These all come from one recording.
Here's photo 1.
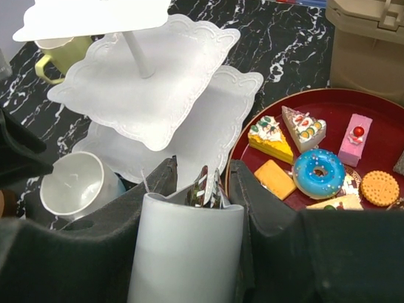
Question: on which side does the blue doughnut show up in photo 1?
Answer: right

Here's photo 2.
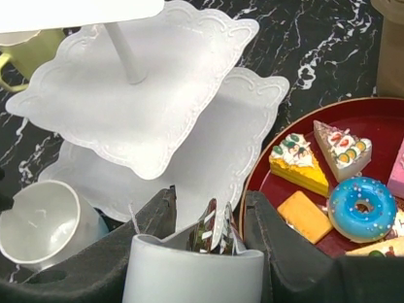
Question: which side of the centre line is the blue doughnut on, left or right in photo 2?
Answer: right

